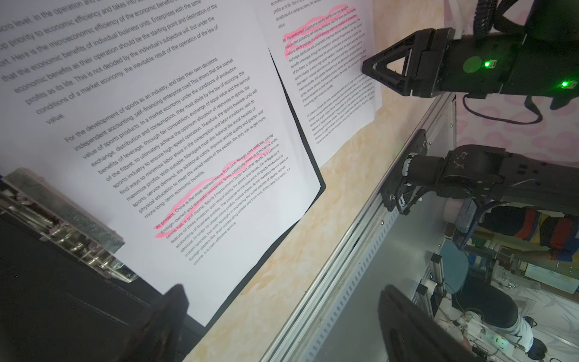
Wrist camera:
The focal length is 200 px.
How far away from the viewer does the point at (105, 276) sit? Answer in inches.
6.4
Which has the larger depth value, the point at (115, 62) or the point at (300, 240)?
point at (300, 240)
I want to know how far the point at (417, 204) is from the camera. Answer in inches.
21.4
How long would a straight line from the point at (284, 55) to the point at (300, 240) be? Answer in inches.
8.9
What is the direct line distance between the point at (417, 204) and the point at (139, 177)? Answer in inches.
24.1
